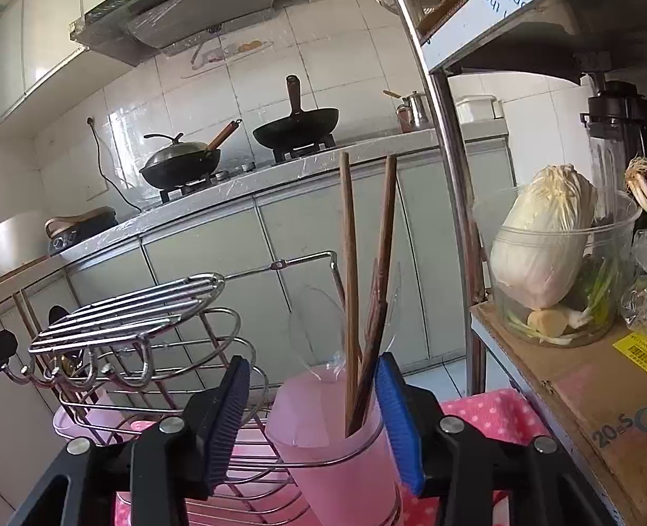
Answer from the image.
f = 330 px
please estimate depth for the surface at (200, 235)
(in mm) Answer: 911
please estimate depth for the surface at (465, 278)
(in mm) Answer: 471
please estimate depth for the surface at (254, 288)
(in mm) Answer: 961
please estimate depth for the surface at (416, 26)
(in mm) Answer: 357
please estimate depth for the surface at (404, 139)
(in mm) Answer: 833
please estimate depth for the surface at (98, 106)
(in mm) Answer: 1254
